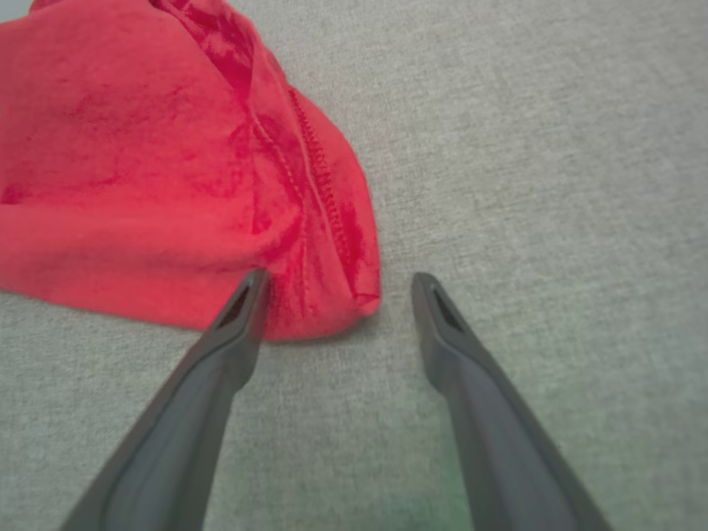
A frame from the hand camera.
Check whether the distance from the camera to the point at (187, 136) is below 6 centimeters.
No.
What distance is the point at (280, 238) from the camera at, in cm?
Depth: 10.8 centimeters.
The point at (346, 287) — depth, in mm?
Estimated at 98 millimeters.
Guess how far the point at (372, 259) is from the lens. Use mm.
It's about 106 millimeters away.
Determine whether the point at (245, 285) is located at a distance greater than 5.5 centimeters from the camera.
Yes.
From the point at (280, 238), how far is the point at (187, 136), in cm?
Around 6.2 centimeters.
